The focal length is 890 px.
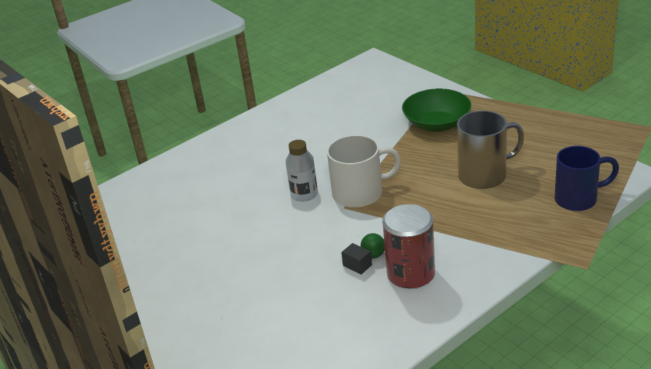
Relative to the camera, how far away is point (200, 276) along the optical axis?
55.56 inches

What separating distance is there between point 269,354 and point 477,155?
1.619ft

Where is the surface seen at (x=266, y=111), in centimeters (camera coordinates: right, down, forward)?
(-11.9, -14.7, 180.5)

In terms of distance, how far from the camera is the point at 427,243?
1294 mm

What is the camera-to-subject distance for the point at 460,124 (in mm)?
1511

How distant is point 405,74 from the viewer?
1.87 m

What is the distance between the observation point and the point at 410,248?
128.6 centimetres

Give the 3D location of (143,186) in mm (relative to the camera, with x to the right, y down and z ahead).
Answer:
(-335, 4, 1633)

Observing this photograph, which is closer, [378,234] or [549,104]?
[378,234]

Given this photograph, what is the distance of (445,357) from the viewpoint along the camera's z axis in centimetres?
205.5

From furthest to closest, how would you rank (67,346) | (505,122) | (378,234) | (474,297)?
(505,122), (378,234), (474,297), (67,346)

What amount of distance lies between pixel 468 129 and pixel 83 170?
3.031ft

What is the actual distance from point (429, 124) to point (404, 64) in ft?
1.01

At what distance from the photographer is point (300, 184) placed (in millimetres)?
1523

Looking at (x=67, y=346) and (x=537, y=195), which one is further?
(x=537, y=195)

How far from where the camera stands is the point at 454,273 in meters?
1.35

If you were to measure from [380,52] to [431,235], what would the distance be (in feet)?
2.49
